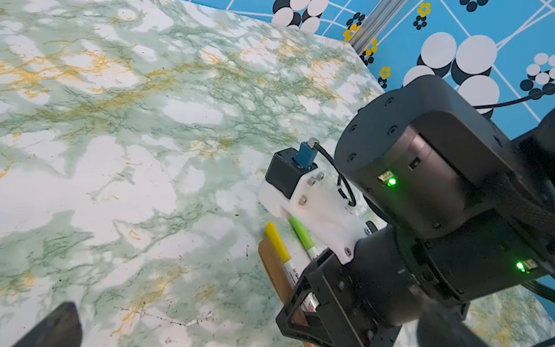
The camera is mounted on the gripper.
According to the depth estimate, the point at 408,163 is 7.0 in from the camera.
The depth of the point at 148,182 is 13.6 in.
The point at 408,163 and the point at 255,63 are 17.6 in apart.
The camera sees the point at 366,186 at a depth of 7.5 in.
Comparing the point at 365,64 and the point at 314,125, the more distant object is the point at 365,64.
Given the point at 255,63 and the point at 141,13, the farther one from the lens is the point at 255,63.
